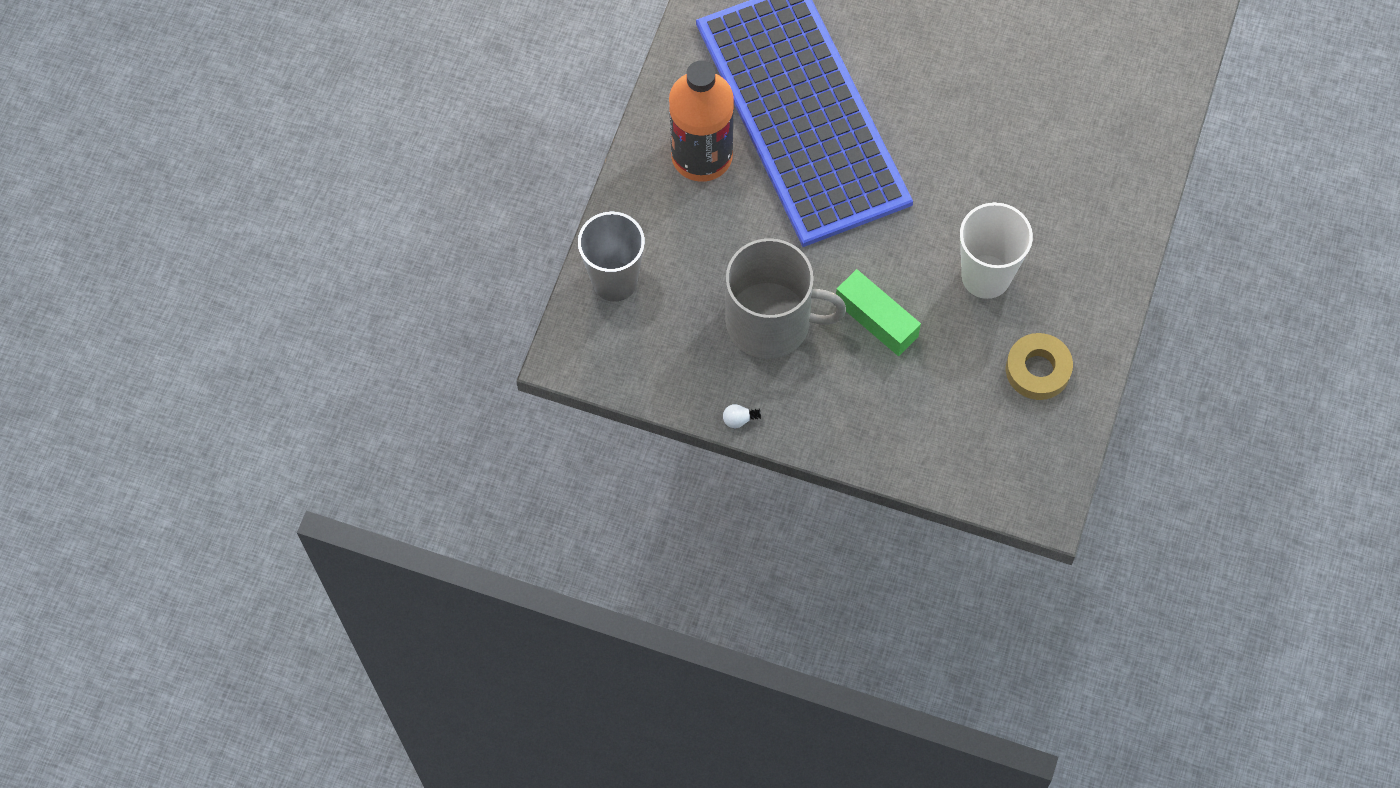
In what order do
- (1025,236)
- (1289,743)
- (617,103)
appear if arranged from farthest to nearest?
(617,103) > (1289,743) > (1025,236)

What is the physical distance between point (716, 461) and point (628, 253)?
64.6 centimetres

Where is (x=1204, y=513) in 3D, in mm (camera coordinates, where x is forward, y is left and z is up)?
(3105, -656, -155)

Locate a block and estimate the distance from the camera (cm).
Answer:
(878, 313), 251.1 cm

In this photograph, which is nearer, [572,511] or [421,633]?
[421,633]

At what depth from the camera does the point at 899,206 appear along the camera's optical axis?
258.4cm

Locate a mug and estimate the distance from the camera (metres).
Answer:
[773,299], 2.552 metres

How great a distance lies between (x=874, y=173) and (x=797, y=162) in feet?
0.277

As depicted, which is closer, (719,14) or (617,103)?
(719,14)

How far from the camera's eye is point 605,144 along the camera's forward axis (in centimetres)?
331.7

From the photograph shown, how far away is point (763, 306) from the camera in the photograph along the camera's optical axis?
254.9 cm

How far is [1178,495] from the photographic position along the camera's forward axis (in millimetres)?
3115

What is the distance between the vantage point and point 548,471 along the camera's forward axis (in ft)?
10.280

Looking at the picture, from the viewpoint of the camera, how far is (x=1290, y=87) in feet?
10.971

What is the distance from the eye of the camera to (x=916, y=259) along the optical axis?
257.3cm

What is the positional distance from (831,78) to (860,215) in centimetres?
17.0

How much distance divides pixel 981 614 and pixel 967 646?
47 mm

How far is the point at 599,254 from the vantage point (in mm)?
2546

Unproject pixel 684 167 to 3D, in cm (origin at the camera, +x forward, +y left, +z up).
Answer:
(259.2, 1.7, 24.6)
